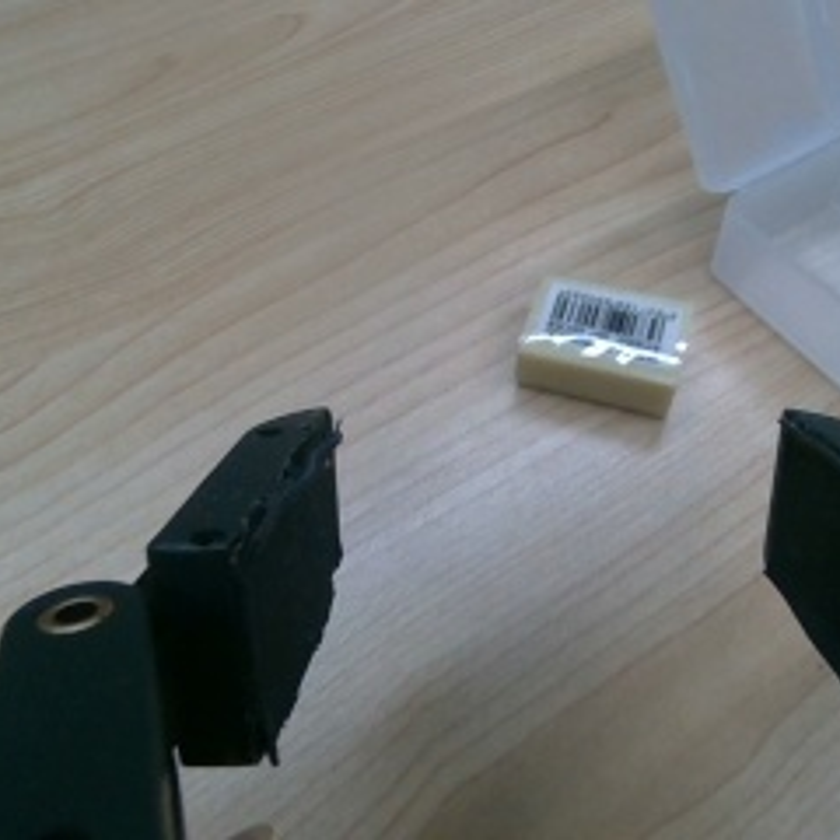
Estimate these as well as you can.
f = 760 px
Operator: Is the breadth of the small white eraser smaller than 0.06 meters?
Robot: Yep
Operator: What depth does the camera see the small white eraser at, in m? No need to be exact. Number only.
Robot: 0.15
